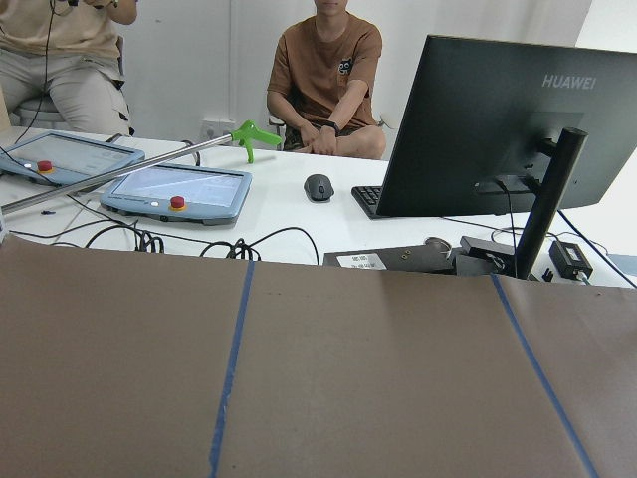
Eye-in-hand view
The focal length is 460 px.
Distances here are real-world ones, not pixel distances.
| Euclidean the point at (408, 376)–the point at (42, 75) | 61 in |
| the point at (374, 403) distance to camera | 21 in |
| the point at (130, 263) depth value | 28 in |
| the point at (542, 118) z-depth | 30 in |
